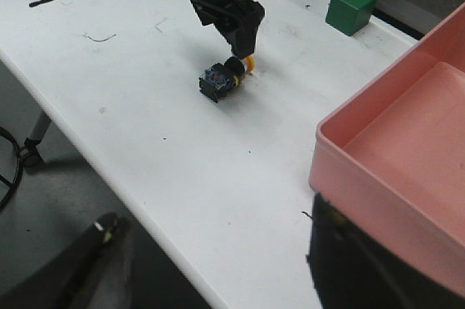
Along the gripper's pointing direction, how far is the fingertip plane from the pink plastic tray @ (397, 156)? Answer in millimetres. Along the gripper's pointing direction, the pink plastic tray @ (397, 156) lies ahead of the fingertips by 347 millimetres.
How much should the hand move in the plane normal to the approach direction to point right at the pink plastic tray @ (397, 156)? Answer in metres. The sideways and vertical offset from the gripper's axis to the pink plastic tray @ (397, 156) is 0.215 metres right and 0.131 metres down.
